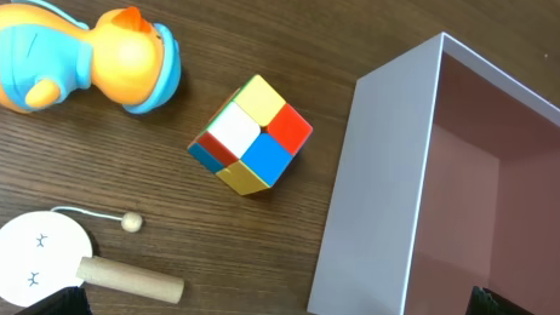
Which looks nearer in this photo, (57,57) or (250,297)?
(57,57)

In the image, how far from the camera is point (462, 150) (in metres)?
0.381

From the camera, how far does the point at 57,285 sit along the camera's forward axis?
20.8 cm

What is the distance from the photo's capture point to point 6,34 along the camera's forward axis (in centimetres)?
18.3

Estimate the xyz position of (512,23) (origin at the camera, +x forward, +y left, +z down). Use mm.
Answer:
(461, -271, -156)

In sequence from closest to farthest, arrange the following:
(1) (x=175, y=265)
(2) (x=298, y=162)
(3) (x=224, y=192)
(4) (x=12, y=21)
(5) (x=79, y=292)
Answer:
(5) (x=79, y=292)
(4) (x=12, y=21)
(1) (x=175, y=265)
(3) (x=224, y=192)
(2) (x=298, y=162)

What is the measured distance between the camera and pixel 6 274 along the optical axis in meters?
0.200

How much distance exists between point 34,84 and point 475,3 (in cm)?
43.9

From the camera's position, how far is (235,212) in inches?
10.63

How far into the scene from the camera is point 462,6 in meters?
0.425

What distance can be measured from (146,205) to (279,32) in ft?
0.554

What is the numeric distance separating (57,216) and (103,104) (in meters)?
0.074

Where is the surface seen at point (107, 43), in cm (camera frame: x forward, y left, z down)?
(20.5, 9.0, -5.9)

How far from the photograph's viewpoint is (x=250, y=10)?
306 mm

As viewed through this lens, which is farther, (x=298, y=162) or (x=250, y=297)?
(x=298, y=162)

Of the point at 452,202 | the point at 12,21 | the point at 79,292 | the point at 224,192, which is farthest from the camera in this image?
the point at 452,202

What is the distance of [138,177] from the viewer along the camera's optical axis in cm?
24.6

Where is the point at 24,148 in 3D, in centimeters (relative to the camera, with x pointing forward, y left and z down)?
(22.2, 14.5, -0.5)

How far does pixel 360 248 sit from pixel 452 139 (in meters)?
0.187

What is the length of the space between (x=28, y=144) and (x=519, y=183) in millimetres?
402

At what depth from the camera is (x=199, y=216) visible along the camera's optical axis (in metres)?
0.258

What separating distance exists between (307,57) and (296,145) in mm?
110

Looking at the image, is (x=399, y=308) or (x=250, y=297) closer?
(x=399, y=308)
